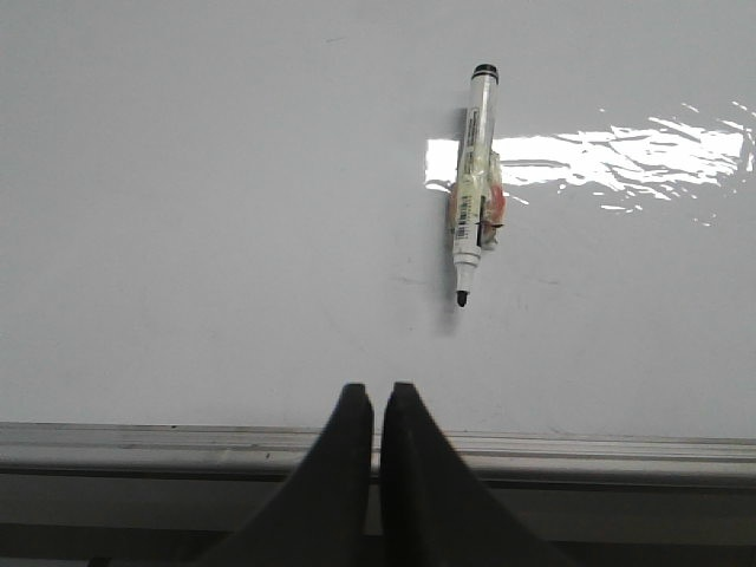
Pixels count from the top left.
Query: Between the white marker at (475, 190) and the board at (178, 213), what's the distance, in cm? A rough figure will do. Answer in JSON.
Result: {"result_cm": 16}
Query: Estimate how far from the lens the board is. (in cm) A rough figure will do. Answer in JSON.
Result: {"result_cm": 33}
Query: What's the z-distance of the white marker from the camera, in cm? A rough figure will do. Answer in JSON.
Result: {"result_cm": 30}
